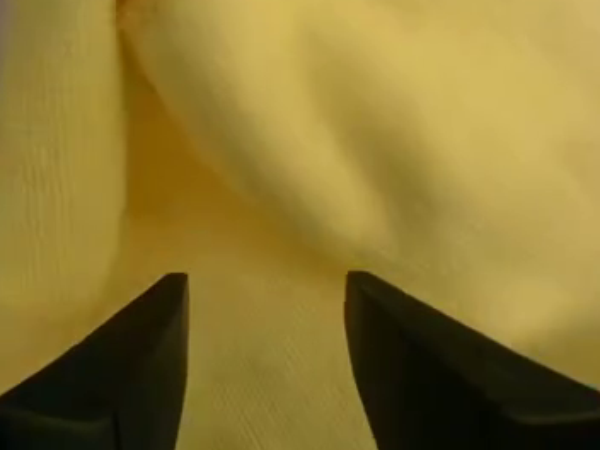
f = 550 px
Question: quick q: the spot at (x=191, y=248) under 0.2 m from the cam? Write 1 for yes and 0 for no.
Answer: 1

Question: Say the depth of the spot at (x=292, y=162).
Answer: 0.133 m

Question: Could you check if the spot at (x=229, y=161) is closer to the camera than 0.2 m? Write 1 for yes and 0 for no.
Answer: 1

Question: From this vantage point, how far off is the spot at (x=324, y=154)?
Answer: 0.136 m

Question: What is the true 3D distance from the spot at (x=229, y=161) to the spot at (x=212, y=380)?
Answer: 0.053 m

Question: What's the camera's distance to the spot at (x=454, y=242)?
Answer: 0.137 m

